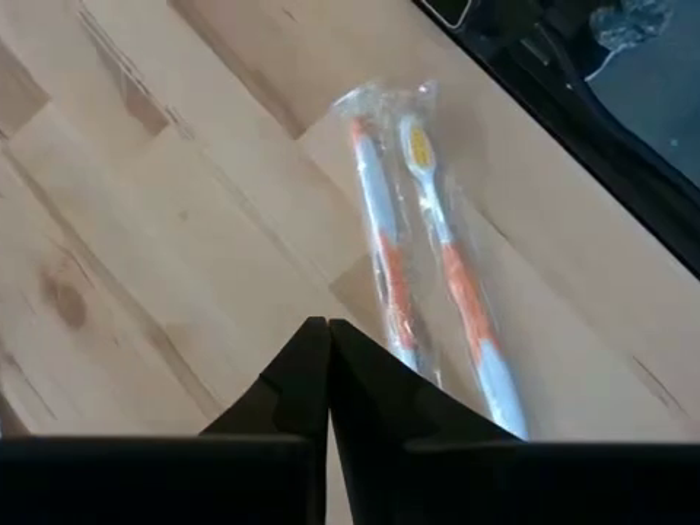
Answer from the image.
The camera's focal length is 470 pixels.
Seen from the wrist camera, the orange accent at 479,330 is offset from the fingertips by 3.3 inches right.
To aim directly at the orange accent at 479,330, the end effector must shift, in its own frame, down.
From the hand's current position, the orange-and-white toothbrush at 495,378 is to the right.
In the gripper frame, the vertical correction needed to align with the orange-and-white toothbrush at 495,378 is 2.9 inches down.
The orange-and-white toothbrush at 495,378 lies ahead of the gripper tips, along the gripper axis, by 3.9 inches.
